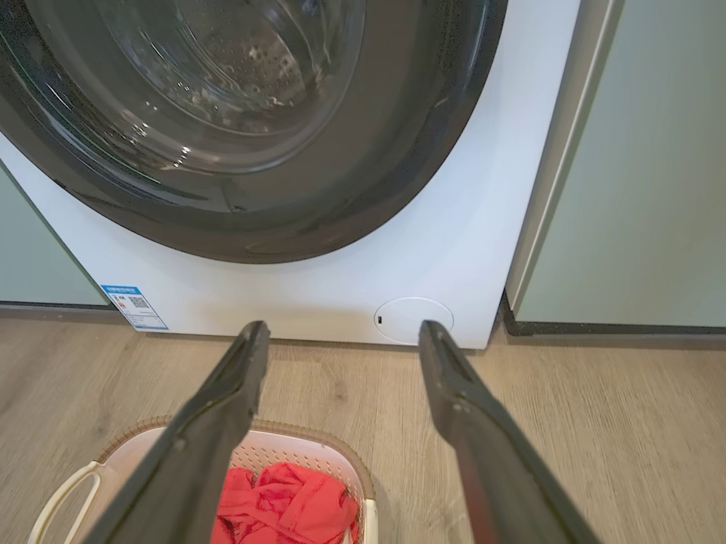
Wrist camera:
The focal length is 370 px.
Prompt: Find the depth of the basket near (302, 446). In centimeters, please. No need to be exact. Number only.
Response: 39

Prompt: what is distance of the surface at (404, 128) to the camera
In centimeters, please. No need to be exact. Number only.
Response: 31

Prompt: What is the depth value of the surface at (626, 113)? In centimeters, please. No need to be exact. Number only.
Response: 34

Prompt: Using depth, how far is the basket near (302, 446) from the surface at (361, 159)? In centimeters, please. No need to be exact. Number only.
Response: 30

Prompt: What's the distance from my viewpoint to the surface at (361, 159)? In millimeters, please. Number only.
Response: 342

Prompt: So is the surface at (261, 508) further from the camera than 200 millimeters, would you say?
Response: Yes.

